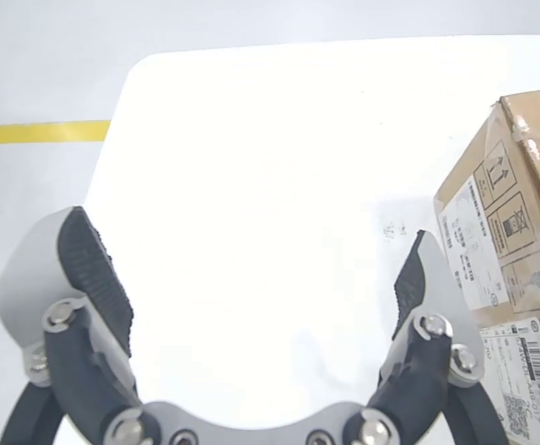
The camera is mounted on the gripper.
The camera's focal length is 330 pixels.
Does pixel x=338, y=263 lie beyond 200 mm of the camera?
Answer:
Yes.
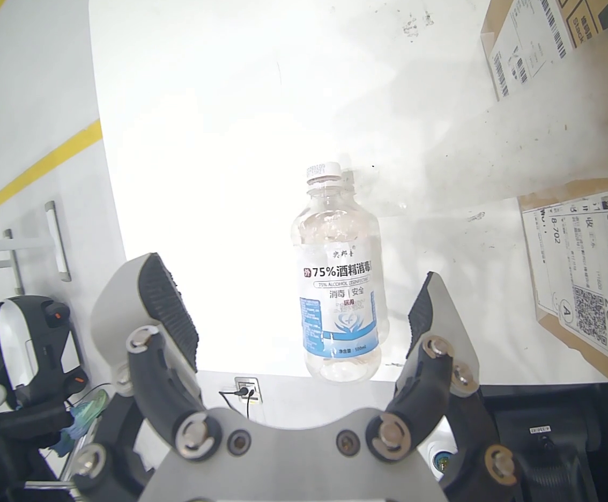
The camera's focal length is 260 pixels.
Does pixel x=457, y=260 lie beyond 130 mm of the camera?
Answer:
Yes.
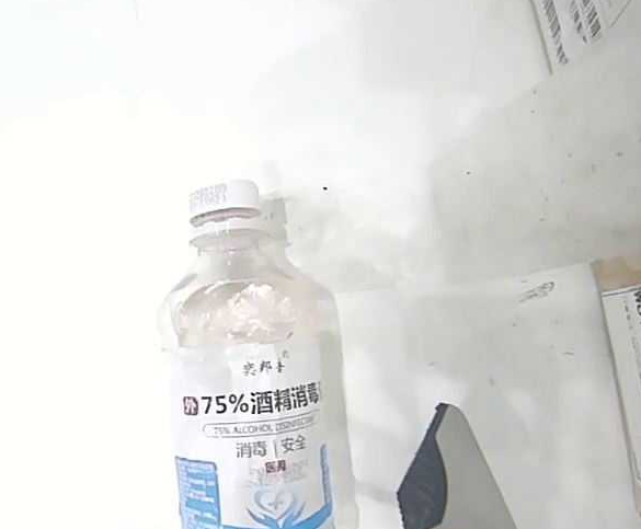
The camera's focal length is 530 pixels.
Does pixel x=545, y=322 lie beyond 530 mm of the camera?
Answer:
No.
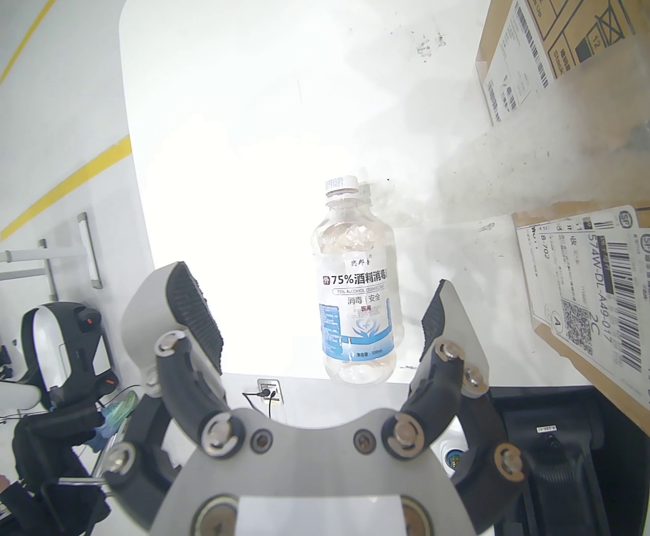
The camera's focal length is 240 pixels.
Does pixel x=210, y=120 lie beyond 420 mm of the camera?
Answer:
No.
